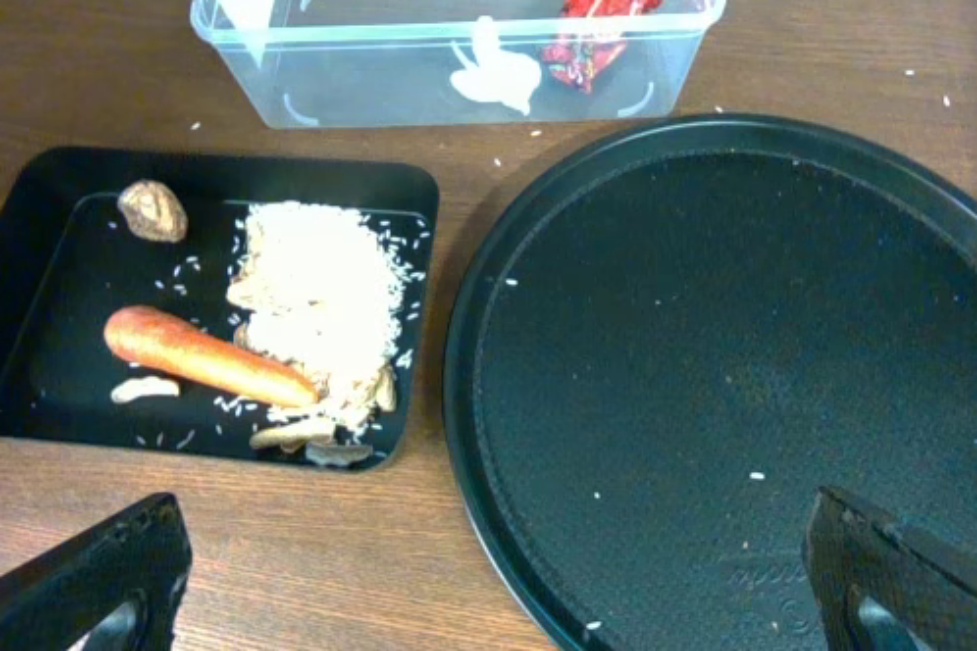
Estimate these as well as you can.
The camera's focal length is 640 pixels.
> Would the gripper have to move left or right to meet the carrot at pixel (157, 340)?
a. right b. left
b
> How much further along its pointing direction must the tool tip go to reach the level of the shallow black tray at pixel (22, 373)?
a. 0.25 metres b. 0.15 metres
a
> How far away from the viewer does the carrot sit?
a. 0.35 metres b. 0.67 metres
a
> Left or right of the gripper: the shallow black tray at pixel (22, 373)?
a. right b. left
b
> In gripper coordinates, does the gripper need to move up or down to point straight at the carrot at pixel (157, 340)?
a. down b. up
a
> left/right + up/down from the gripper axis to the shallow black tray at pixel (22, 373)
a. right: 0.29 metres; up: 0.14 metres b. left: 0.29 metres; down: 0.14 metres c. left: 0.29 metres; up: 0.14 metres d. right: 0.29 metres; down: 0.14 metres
b
